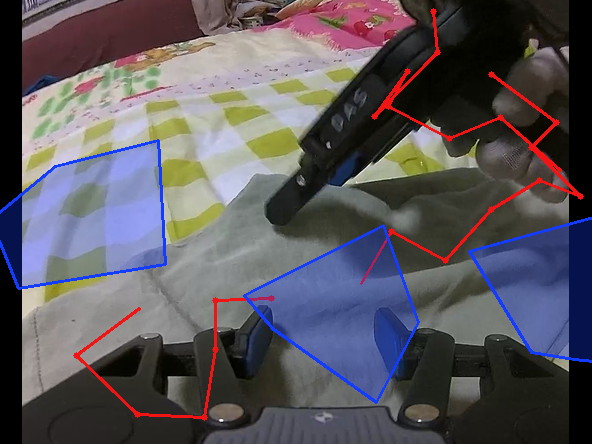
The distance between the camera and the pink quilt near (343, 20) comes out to 81.8 cm.
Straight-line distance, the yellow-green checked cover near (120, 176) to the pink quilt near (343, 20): 78.6 cm.
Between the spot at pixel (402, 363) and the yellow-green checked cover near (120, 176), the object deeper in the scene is the yellow-green checked cover near (120, 176).
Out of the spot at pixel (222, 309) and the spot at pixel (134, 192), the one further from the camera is the spot at pixel (134, 192).
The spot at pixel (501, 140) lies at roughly 14.8 cm from the camera.
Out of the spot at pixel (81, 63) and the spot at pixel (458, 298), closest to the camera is the spot at pixel (458, 298).
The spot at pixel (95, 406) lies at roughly 5.4 cm from the camera.
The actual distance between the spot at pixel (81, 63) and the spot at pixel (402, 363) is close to 225.7 cm.
